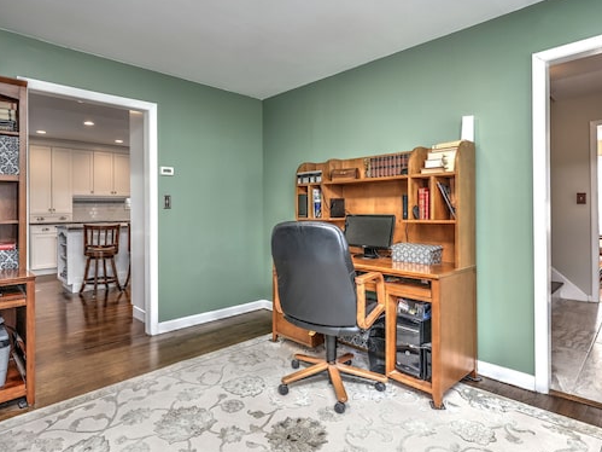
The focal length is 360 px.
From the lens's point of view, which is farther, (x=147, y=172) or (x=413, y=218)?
(x=147, y=172)

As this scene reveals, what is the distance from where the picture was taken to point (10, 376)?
2.23m

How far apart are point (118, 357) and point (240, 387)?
45.8 inches

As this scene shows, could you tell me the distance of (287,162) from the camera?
4.08 meters

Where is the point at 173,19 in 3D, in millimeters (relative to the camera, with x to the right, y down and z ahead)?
(-904, -1451, 2439)

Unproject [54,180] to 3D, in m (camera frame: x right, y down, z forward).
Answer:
(-4.60, -0.85, 6.42)

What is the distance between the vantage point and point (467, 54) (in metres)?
2.72

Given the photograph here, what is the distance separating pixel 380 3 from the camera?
233cm

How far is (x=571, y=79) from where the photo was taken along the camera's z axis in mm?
3960

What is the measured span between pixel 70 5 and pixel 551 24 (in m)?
3.10

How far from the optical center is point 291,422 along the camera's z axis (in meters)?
2.03

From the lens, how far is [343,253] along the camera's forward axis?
6.77 feet

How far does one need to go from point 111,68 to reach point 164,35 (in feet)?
2.47

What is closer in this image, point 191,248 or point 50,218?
point 191,248

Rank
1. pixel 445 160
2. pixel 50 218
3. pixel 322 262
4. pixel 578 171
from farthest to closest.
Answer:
1. pixel 50 218
2. pixel 578 171
3. pixel 445 160
4. pixel 322 262

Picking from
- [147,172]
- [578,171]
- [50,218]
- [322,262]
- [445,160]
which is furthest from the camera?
[50,218]

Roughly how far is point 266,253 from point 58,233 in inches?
151

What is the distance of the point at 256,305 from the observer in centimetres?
433

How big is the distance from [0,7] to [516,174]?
142 inches

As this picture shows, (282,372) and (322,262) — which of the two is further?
(282,372)

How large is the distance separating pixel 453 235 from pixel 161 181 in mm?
2622

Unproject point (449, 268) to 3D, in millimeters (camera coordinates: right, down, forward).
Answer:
(979, 281, 2488)

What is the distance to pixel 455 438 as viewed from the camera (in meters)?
1.94
